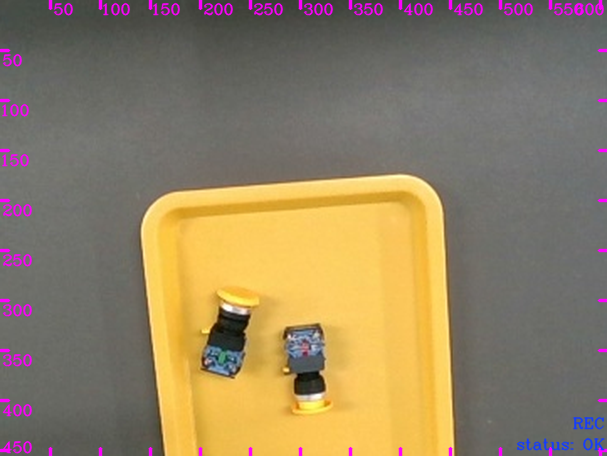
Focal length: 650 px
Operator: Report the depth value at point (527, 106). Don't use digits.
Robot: sixty centimetres
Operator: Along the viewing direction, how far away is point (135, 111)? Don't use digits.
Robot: sixty centimetres
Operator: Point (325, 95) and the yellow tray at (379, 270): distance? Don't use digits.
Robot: seventeen centimetres
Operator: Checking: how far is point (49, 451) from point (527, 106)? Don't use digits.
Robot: fifty-six centimetres
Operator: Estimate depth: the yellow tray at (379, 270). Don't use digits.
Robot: sixty centimetres
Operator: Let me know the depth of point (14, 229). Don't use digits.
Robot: sixty-one centimetres
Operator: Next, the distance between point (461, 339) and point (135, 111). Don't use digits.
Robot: thirty-seven centimetres
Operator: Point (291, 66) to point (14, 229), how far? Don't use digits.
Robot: thirty centimetres
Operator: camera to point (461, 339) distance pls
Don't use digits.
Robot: sixty-one centimetres
